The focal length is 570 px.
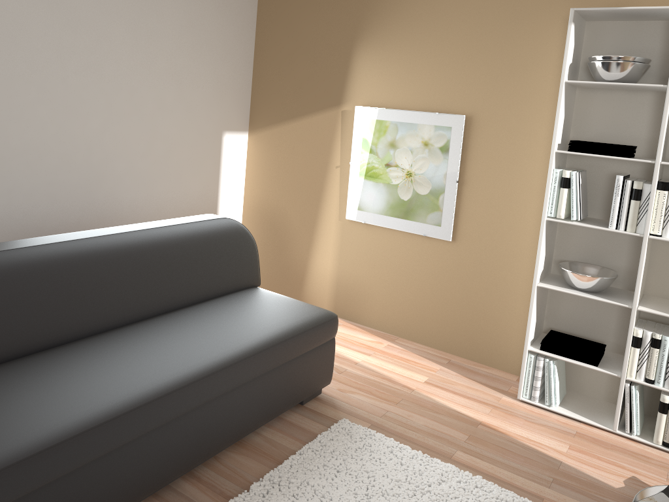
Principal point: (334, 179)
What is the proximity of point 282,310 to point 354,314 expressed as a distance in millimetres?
1342

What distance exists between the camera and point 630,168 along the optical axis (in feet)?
10.3

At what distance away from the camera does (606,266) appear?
3232 mm

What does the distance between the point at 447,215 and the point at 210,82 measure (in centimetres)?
198

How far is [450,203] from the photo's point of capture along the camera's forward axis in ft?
12.2

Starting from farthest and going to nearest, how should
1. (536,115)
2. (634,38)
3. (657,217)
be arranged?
(536,115) > (634,38) > (657,217)

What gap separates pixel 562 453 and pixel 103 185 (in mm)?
2973

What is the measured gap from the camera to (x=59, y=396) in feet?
6.40

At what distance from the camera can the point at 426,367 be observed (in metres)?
3.56

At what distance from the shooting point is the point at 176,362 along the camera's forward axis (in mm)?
2280

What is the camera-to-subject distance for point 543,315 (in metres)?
3.41

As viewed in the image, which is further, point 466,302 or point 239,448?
point 466,302

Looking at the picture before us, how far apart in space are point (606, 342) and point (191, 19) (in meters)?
3.34

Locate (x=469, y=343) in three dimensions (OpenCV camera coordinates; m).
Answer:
(0.87, 1.06, 3.71)

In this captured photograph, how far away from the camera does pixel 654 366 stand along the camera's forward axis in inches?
112

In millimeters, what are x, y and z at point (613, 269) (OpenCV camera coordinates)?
(1558, 502, 3214)

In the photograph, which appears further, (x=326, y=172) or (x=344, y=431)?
(x=326, y=172)

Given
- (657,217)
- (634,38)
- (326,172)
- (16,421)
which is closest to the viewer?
(16,421)

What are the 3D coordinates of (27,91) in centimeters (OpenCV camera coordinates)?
(-168, -48, 314)

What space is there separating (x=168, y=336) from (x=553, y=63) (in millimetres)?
2556

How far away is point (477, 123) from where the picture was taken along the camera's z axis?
3.61 metres

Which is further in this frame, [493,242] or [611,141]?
[493,242]

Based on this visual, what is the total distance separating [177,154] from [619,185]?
9.25 feet
